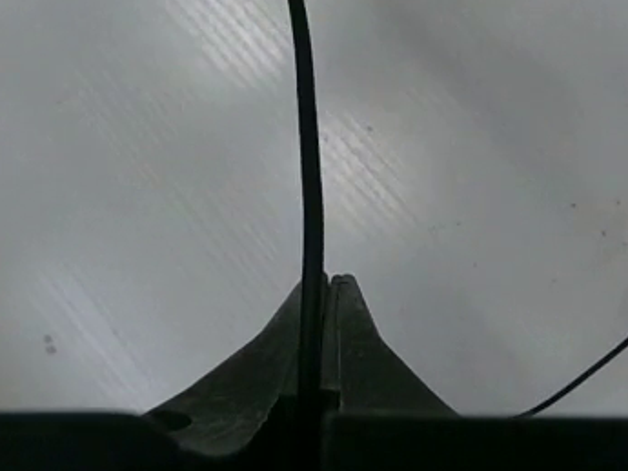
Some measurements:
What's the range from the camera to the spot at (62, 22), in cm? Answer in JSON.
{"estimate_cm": 34.5}

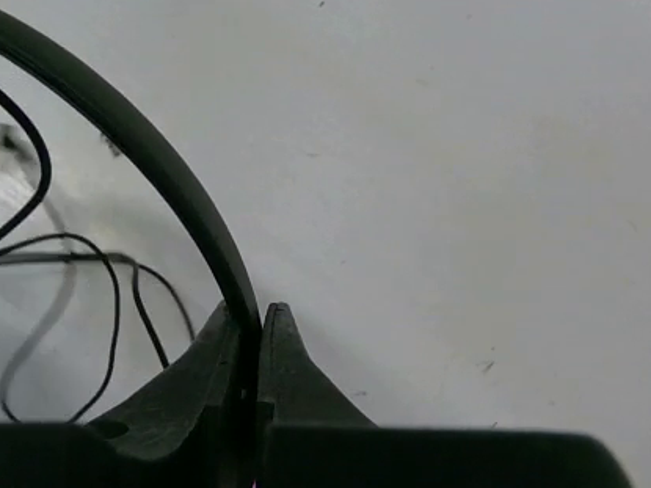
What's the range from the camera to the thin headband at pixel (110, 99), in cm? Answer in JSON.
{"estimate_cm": 11.3}

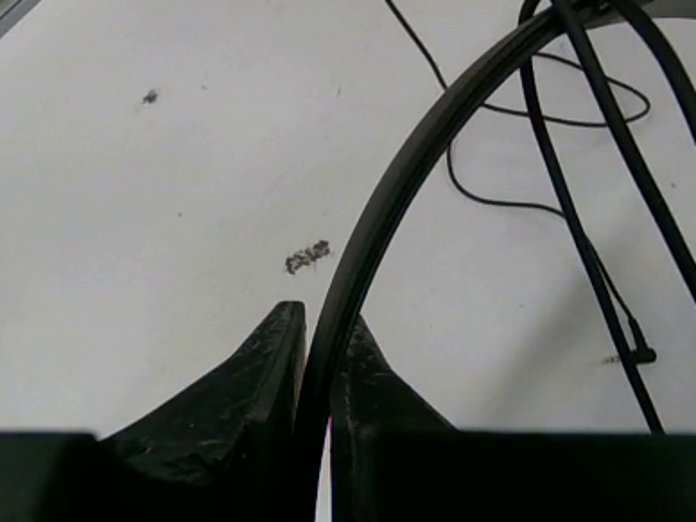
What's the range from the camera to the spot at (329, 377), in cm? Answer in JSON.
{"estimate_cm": 10.4}

